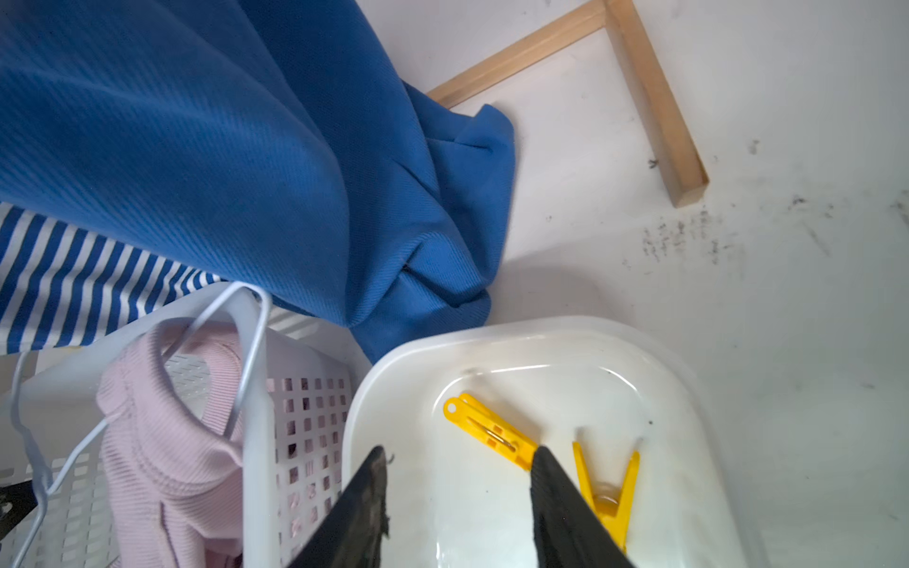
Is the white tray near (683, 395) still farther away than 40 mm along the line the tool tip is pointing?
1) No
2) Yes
1
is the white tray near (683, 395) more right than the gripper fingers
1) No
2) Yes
2
